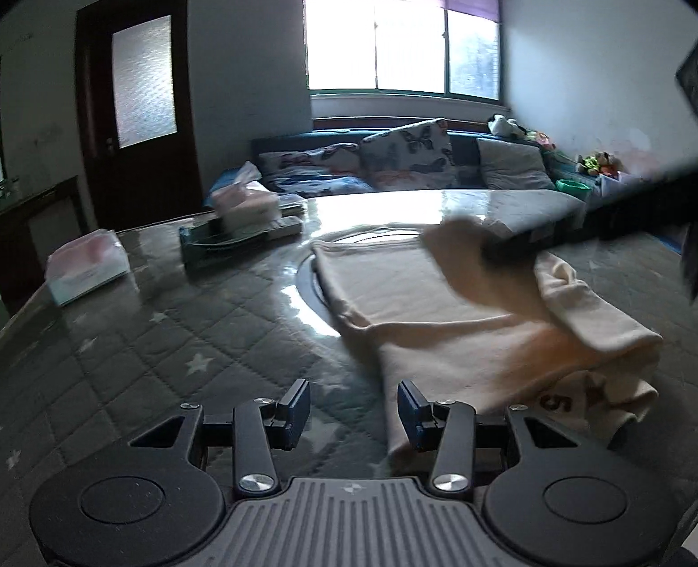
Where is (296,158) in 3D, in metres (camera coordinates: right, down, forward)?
(-0.312, -0.754, 1.880)

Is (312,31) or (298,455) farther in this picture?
(312,31)

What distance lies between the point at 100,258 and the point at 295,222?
0.283 m

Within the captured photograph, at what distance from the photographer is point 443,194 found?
25.95 inches

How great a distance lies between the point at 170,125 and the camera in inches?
79.88

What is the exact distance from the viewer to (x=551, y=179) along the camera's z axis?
2.228 m

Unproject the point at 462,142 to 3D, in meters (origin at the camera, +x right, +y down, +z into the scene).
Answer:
(0.816, -1.031, 2.160)

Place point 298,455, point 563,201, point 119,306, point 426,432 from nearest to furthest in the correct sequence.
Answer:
point 426,432 → point 298,455 → point 119,306 → point 563,201

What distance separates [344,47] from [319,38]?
0.789ft

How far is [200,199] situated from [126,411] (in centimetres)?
216.7

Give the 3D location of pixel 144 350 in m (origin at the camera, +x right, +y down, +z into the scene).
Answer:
(-0.184, 0.057, 0.253)

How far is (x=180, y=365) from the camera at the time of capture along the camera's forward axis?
236mm

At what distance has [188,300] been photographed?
1.063 feet

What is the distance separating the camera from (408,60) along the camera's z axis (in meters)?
2.570

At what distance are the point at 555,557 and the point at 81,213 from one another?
2720 millimetres

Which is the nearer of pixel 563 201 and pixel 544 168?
pixel 563 201

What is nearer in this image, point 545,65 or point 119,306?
point 119,306

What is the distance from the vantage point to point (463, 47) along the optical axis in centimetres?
257.3

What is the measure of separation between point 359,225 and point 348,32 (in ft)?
9.308

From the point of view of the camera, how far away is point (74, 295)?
0.330 metres

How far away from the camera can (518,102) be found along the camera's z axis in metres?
2.683

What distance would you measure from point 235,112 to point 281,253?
1903 mm

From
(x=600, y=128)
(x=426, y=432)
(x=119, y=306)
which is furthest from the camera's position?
(x=600, y=128)
